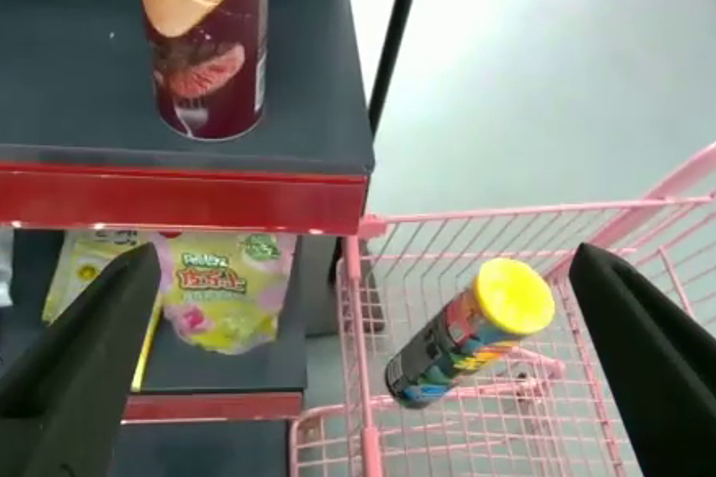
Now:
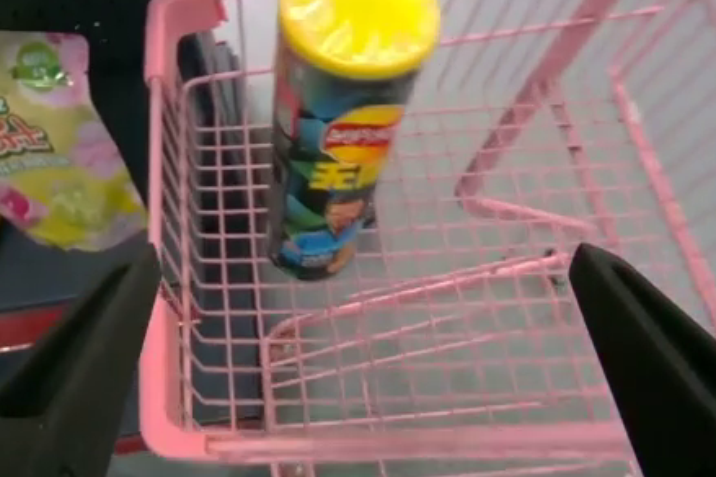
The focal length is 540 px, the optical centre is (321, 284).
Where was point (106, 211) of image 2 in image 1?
[254, 331]
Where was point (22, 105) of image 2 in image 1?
[239, 264]
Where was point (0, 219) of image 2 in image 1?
[160, 321]
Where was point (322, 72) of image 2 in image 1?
[494, 325]
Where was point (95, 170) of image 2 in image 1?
[265, 308]
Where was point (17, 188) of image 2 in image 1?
[200, 309]
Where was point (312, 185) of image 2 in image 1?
[455, 365]
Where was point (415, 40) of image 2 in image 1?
[543, 317]
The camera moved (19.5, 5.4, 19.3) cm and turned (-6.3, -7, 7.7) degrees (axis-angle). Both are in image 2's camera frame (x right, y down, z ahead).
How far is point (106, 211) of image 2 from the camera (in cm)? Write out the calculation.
In image 1: (254, 331)
Lens distortion: small
Without the rotation = (254, 331) rotated by (6.3, 7, -7.7) degrees = (323, 276)
Disparity in x = 323 - 106 = 217 px
Pixels from centre = 323 - 321 = 2 px
Depth = (focal length · move right - pixels from centre · move ahead) / disparity = (540 · 19.5 - 2 · 19.3) / 217 = (10530 - 38.6) / 217 = 10491.4 / 217 = 48.3 cm
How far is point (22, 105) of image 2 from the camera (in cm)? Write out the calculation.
In image 1: (239, 264)
Lens distortion: small
Without the rotation = (239, 264) rotated by (6.3, 7, -7.7) degrees = (299, 212)
Disparity in x = 299 - 22 = 277 px
Pixels from centre = 299 - 321 = -22 px
Depth = (focal length · move right - pixels from centre · move ahead) / disparity = (540 · 19.5 - (-22) · 19.3) / 277 = (10530 - (-424.6)) / 277 = 10954.6 / 277 = 39.5 cm
